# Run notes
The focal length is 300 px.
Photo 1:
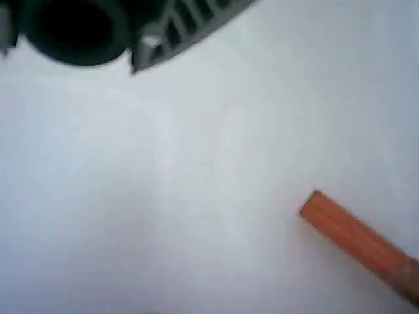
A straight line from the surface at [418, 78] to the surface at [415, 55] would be 1.3 centimetres long.
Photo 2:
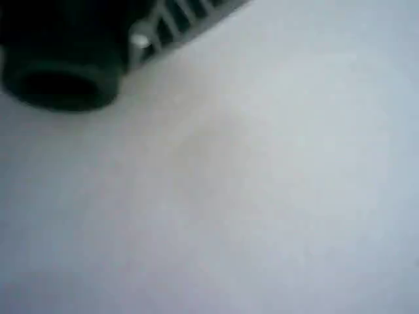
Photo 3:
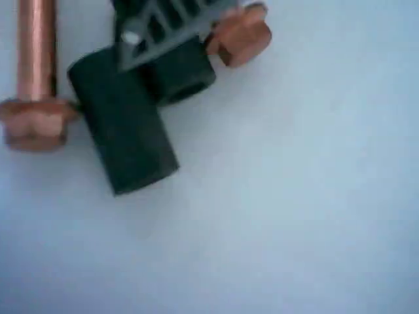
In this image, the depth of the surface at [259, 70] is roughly 19.5 centimetres.
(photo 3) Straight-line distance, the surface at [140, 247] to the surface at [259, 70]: 14.8 centimetres.
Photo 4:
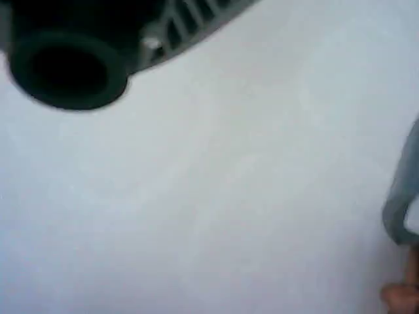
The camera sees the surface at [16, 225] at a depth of 24.9 centimetres.
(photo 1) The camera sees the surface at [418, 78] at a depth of 16.5 centimetres.
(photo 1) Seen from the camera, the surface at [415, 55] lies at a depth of 16.0 centimetres.
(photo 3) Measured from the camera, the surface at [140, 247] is 21.4 centimetres away.
